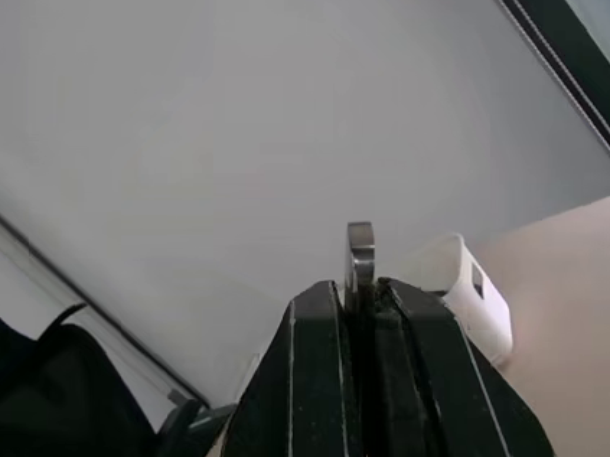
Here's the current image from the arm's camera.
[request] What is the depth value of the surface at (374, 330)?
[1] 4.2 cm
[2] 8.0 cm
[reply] [2]
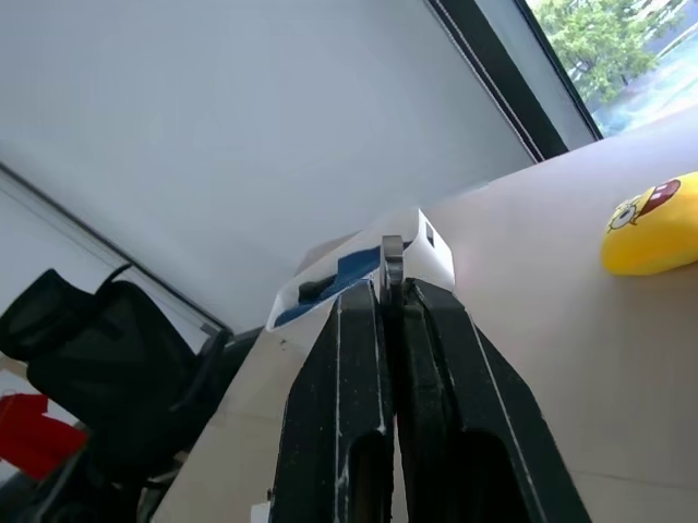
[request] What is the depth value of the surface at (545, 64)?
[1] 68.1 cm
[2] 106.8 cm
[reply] [1]
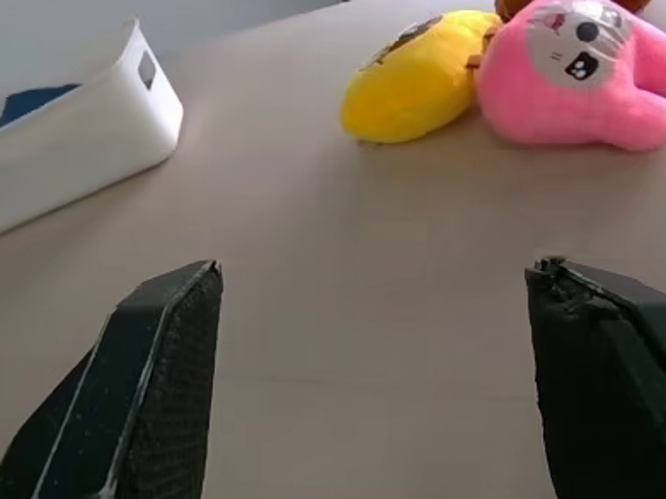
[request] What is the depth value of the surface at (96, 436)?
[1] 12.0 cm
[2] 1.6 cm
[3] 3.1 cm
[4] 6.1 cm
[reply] [4]
